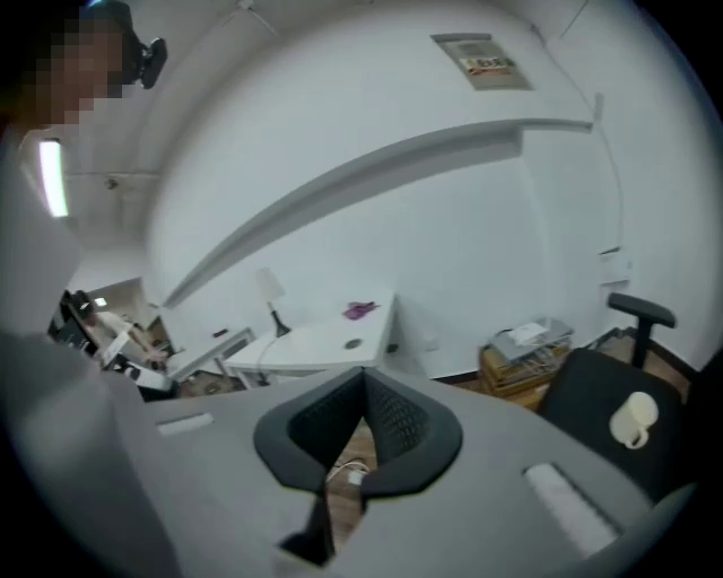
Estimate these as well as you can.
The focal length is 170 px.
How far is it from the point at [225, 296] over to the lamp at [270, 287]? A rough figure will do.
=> 43 in
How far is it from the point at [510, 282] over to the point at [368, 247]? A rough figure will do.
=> 32 in
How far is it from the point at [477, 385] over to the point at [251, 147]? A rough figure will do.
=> 84 in
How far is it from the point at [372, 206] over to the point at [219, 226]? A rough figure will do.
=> 45 in
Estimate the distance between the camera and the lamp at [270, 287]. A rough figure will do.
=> 31 in
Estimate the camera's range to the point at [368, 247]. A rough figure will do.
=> 37 in
